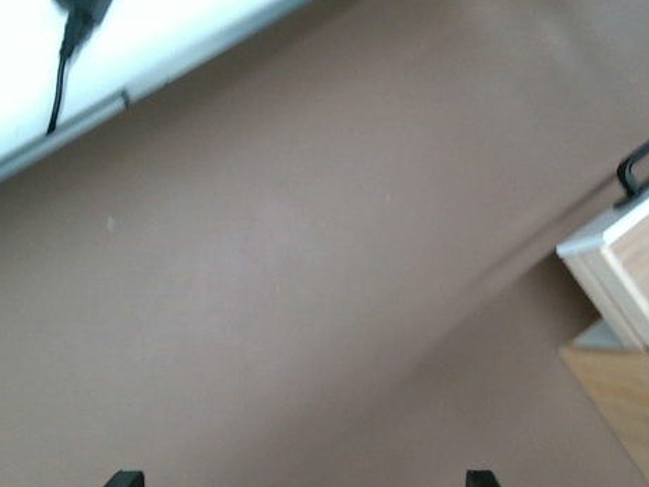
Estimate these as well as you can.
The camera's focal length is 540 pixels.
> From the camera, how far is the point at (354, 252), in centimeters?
roughly 60.6 centimeters
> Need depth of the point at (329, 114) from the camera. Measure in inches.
roughly 24.5 inches
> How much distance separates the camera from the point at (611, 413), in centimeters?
roughly 58.9 centimeters
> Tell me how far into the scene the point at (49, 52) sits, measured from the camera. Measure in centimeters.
roughly 52.5 centimeters
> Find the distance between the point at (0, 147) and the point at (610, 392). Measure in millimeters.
roughly 663 millimeters
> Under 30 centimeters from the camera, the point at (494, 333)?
no
